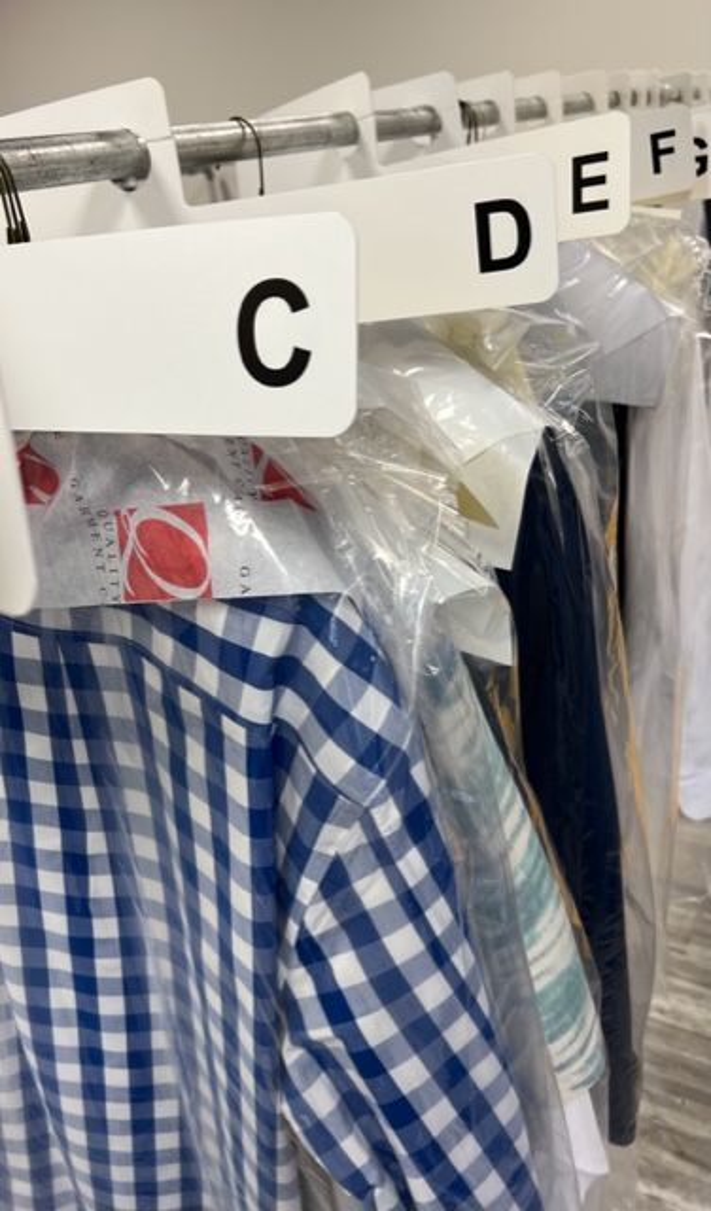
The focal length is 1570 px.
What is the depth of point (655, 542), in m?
1.71
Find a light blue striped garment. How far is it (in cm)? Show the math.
Position in the image: (528, 863)
Edges: (433, 640), (592, 1083)
Size in the image = √((592 − 433)² + (1083 − 640)²) = 471 px
Real size ≈ 33.4 cm
Depth = focal length × real size / size in the image = 1570 × 33.4 / 471 = 111.3 cm
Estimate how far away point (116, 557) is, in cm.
97.2
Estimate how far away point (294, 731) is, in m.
0.99
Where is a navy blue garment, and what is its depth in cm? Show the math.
Position in the image: (573, 744)
Edges: (545, 438), (630, 1141)
Size in the image = √((630 − 545)² + (1141 − 438)²) = 708 px
Real size ≈ 57.4 cm
Depth = focal length × real size / size in the image = 1570 × 57.4 / 708 = 127.3 cm
